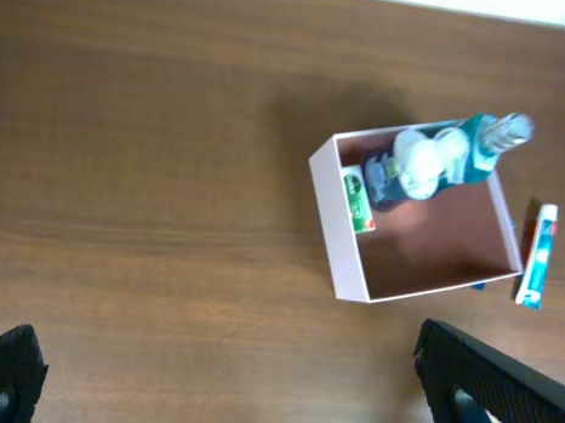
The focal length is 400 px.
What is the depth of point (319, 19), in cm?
58.6
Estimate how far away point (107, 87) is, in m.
0.53
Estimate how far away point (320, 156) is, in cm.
50.1
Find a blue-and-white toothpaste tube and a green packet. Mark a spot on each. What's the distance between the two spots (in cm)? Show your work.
Blue-and-white toothpaste tube: pixel (529, 297), depth ≈ 53.2 cm
Green packet: pixel (361, 217), depth ≈ 50.5 cm
Offset across the image ≈ 26.4 cm
Depth offset = 53.2 − 50.5 = 2.7 cm
Straight-line distance = √(offset across the image² + depth offset²) = √(26.4² + 2.7²) = 26.5 cm
